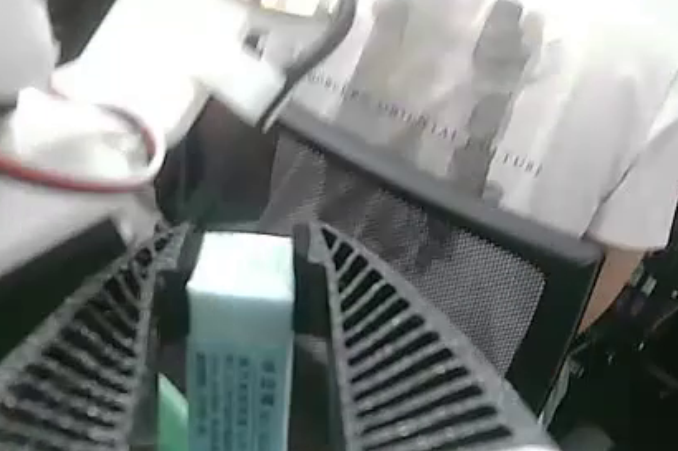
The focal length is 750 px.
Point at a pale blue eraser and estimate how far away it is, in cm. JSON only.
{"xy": [240, 286], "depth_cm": 11.7}
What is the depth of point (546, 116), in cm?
76.7
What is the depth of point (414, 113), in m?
0.807
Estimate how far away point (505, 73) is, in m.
0.777
